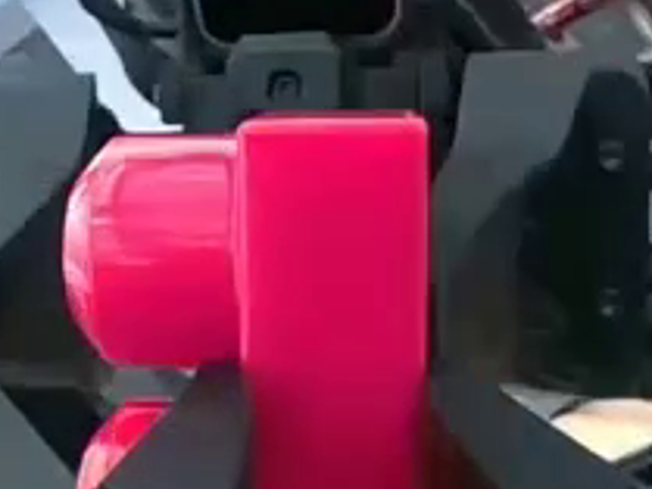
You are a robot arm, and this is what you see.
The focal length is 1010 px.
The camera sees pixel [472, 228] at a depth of 0.14 m.
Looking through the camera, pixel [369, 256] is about 0.10 m away.
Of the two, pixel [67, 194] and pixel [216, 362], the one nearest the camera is pixel [216, 362].
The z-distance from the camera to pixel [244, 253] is 0.10 m.
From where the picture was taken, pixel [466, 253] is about 0.14 m away.
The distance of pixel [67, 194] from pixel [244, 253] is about 0.06 m.
